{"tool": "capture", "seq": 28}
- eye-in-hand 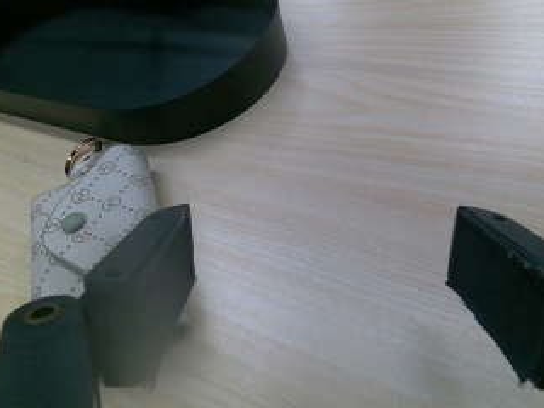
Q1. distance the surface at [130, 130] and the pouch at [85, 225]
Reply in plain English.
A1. Roughly 3.0 inches in a straight line.

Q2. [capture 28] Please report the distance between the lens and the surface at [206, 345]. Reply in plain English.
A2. Somewhere near 5.9 inches.

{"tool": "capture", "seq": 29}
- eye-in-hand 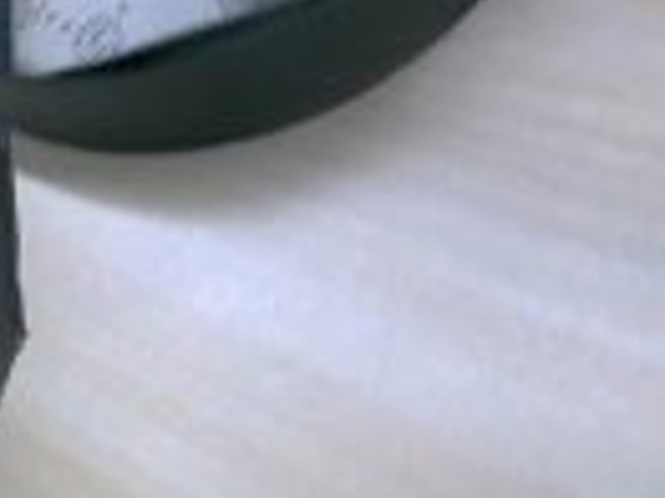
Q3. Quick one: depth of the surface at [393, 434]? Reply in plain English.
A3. Its depth is about 6.8 inches.

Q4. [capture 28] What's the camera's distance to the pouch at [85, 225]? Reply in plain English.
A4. Roughly 6.5 inches from the viewpoint.

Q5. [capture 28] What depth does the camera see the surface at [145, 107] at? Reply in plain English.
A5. Approximately 8.0 inches.

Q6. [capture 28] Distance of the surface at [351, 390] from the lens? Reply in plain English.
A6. Around 5.1 inches.

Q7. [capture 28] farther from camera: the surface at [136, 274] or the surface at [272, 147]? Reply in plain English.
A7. It would be the surface at [272, 147].

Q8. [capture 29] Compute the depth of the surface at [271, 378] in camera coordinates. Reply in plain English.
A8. Its depth is about 7.0 inches.

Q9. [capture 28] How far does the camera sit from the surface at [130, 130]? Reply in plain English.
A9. Around 8.6 inches.

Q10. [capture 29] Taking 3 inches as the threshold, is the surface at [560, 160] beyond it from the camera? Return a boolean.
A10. True

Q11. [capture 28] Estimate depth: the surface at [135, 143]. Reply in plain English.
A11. It's 9.0 inches away.

